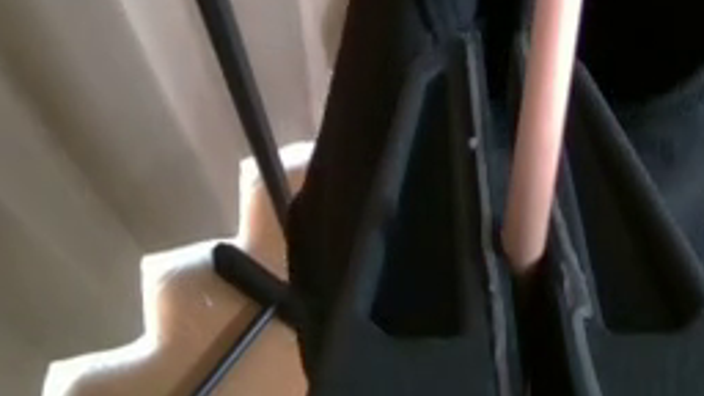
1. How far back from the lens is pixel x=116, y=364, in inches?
Around 48.7 in.
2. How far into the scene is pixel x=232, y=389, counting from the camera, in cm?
Around 120.5 cm.
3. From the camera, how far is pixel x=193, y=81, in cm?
Around 96.1 cm.
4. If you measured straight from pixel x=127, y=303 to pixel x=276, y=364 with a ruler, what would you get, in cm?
Around 20.6 cm.
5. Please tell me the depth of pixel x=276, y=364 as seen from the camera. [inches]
Around 47.8 in.
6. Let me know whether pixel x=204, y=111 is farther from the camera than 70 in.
No.
